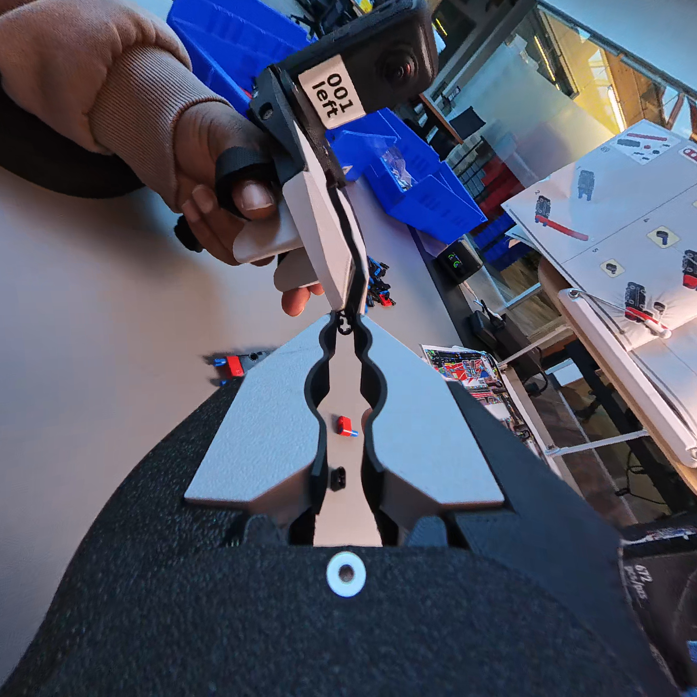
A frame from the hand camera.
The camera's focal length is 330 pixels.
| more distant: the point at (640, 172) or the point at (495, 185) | The point at (495, 185). |
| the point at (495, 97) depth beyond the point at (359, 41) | 4656 millimetres. |
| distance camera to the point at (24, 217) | 186 millimetres. |
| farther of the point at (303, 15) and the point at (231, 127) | The point at (303, 15). |
